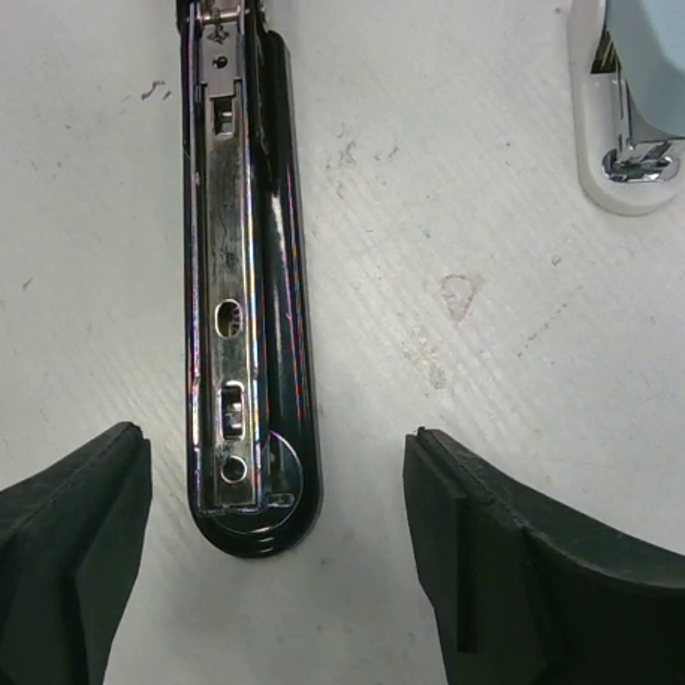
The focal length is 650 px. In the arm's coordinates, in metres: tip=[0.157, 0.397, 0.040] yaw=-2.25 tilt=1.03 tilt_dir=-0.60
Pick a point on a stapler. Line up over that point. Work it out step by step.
Stapler: at (666, 56)
Where the gripper would land: (289, 440)
Offset right in the picture ≈ 0.086 m
Offset up in the picture ≈ 0.078 m
Picture right, in the arm's axes = (cos(yaw), sin(yaw)) = (cos(-2.25), sin(-2.25)) = (-0.628, -0.778)
Picture up, in the arm's axes = (-sin(yaw), cos(yaw)) = (0.778, -0.628)
Move = offset right * picture right + offset up * picture up = 0.086 * (-0.628, -0.778) + 0.078 * (0.778, -0.628) = (0.007, -0.116) m
Goal = tip + move = (0.157, 0.397) + (0.007, -0.116) = (0.164, 0.281) m
Distance to move = sqrt(0.007^2 + (-0.116)^2) = 0.116 m
Already lined up (within 0.02 m)? 0.116 >= 0.02, so no
